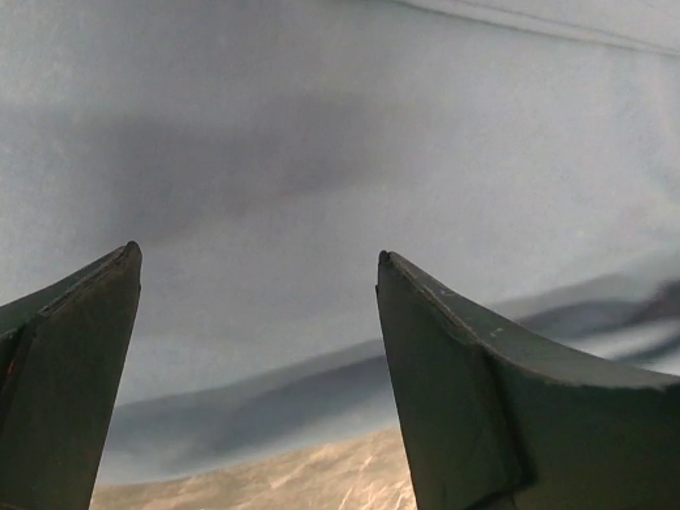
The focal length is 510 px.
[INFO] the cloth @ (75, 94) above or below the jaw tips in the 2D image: above
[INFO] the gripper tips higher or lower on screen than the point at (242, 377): higher
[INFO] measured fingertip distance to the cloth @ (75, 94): 7.9 cm
